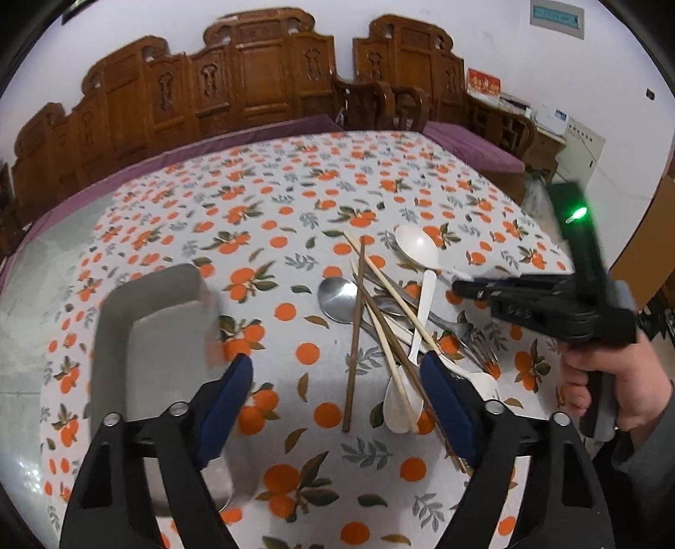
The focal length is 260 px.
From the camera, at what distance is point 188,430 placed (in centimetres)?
6.3

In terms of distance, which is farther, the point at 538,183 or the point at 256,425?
the point at 538,183

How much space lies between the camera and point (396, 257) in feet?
0.978

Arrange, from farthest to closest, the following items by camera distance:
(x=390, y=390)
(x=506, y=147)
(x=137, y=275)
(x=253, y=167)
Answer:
(x=506, y=147)
(x=253, y=167)
(x=137, y=275)
(x=390, y=390)

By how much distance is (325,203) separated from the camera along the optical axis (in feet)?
1.200

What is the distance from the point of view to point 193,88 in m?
0.785

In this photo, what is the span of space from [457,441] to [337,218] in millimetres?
311

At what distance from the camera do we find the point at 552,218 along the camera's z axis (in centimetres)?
125.0

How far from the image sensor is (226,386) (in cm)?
8.7

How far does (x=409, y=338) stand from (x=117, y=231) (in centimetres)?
49.7

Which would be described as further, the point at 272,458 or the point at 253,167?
the point at 253,167

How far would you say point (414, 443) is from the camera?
0.559ft

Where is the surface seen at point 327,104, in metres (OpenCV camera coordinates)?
(-0.048, -0.881, 1.022)

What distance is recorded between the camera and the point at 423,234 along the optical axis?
0.311 m

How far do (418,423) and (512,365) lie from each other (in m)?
0.118

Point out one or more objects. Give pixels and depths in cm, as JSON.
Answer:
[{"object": "small white spoon", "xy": [399, 401], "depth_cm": 19.1}, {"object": "metal spoon", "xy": [338, 296], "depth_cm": 24.9}, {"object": "empty metal tray", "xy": [148, 321], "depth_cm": 22.5}, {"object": "large white spoon", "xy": [418, 249], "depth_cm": 29.8}]

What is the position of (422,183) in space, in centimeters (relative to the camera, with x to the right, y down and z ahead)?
(15.5, -18.7, 42.4)

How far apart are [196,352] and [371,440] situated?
0.172 metres
